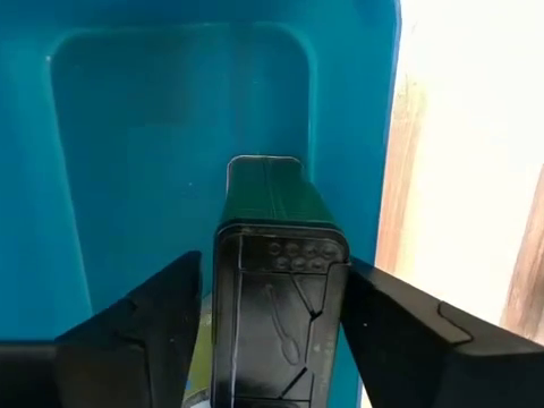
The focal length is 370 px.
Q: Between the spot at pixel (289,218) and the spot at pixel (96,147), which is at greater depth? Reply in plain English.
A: That's the spot at pixel (96,147).
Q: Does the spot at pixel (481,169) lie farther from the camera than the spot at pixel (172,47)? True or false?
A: True
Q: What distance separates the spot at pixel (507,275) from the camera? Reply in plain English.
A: About 18.4 centimeters.
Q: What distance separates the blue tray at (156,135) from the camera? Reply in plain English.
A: Around 15.3 centimeters.
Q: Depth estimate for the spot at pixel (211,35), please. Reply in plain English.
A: The depth is 14.2 centimeters.
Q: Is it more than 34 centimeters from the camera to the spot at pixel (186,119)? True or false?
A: False
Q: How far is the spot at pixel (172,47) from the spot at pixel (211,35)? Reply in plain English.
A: About 1.6 centimeters.
